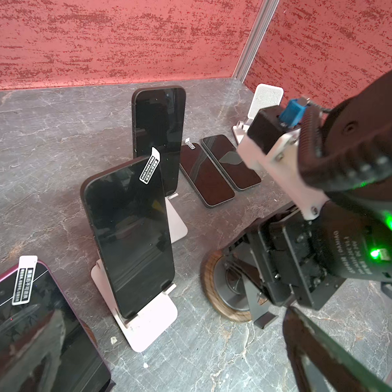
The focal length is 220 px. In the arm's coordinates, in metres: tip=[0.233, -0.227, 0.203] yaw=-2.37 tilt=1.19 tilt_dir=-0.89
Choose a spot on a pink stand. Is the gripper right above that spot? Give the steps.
Pink stand: at (153, 322)
Spot straight below the gripper: (130, 368)
Gap right in the picture ≈ 0.022 m
Gap up in the picture ≈ 0.041 m
Picture right, in the arm's axes = (cos(yaw), sin(yaw)) = (cos(-2.37), sin(-2.37)) = (-0.717, -0.697)
Picture up, in the arm's axes = (-sin(yaw), cos(yaw)) = (0.697, -0.717)
Move = gap right × picture right + gap up × picture up = 0.022 × (-0.717, -0.697) + 0.041 × (0.697, -0.717) = (0.013, -0.045) m
New position = tip + move = (0.233, -0.227) + (0.013, -0.045) = (0.246, -0.272) m
Length of the move = √(0.013² + (-0.045)²) = 0.047 m
Lined up (within 0.02 m)? 0.047 ≥ 0.02, so no
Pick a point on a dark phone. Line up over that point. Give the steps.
Dark phone: at (130, 237)
Spot straight below the gripper: (130, 368)
Gap right in the picture ≈ -0.020 m
Gap up in the picture ≈ 0.078 m
Picture right, in the arm's axes = (cos(yaw), sin(yaw)) = (cos(-2.37), sin(-2.37)) = (-0.717, -0.697)
Picture up, in the arm's axes = (-sin(yaw), cos(yaw)) = (0.697, -0.717)
Move = gap right × picture right + gap up × picture up = -0.020 × (-0.717, -0.697) + 0.078 × (0.697, -0.717) = (0.069, -0.042) m
New position = tip + move = (0.233, -0.227) + (0.069, -0.042) = (0.302, -0.269) m
Length of the move = √(0.069² + (-0.042)²) = 0.081 m
Lined up already (within 0.02 m)? 0.081 ≥ 0.02, so no
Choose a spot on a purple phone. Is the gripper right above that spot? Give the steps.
Purple phone: at (8, 339)
Spot straight below the gripper: (130, 368)
Gap right in the picture ≈ -0.090 m
Gap up in the picture ≈ 0.005 m
Picture right, in the arm's axes = (cos(yaw), sin(yaw)) = (cos(-2.37), sin(-2.37)) = (-0.717, -0.697)
Picture up, in the arm's axes = (-sin(yaw), cos(yaw)) = (0.697, -0.717)
Move = gap right × picture right + gap up × picture up = -0.090 × (-0.717, -0.697) + 0.005 × (0.697, -0.717) = (0.068, 0.059) m
New position = tip + move = (0.233, -0.227) + (0.068, 0.059) = (0.301, -0.168) m
Length of the move = √(0.068² + 0.059²) = 0.090 m
Lined up (within 0.02 m)? 0.090 ≥ 0.02, so no
